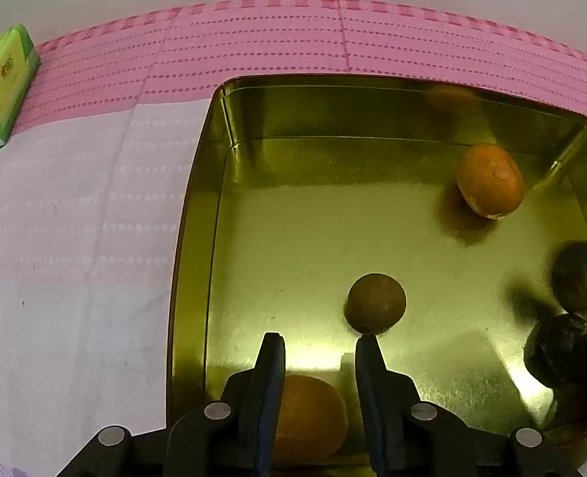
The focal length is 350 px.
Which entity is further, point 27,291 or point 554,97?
point 554,97

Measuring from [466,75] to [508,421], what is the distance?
252 mm

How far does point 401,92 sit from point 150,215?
152 mm

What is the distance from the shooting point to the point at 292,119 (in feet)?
0.62

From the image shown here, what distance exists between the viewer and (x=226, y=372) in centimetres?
14.8

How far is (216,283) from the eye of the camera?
0.17 meters

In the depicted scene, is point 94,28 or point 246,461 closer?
point 246,461

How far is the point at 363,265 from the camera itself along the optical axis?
17.0cm

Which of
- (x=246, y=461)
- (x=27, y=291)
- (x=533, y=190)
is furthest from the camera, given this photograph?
(x=533, y=190)

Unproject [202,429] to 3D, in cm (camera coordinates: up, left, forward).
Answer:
(-4.2, 2.1, 6.9)

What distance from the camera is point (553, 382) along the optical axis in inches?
5.37

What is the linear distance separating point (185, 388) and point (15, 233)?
0.577 ft

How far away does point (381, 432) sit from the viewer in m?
0.07

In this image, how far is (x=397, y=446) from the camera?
0.07 meters

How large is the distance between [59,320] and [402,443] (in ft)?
0.59

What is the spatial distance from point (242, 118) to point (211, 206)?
54 millimetres

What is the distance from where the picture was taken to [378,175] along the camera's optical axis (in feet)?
0.63

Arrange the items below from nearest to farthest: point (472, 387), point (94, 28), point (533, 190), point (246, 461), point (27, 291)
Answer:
point (246, 461)
point (472, 387)
point (27, 291)
point (533, 190)
point (94, 28)

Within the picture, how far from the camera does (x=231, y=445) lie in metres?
0.07

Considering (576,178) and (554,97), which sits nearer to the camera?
(576,178)

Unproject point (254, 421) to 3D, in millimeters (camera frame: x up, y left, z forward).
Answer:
(-42, 9, 73)

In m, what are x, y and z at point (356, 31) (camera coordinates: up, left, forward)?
(0.180, -0.051, 0.264)

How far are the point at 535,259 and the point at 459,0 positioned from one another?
0.28 meters
